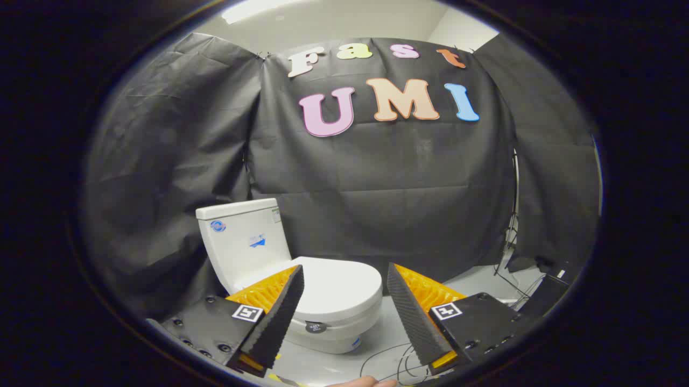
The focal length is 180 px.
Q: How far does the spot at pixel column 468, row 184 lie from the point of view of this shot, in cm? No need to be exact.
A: 71
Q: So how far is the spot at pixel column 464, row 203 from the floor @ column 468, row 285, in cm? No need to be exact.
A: 51
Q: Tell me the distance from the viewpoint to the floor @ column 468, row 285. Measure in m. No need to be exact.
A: 0.67
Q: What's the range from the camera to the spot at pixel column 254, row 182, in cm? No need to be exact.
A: 86
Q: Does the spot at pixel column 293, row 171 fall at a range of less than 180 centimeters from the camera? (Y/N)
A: Y
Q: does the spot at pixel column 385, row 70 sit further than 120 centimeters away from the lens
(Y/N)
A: N
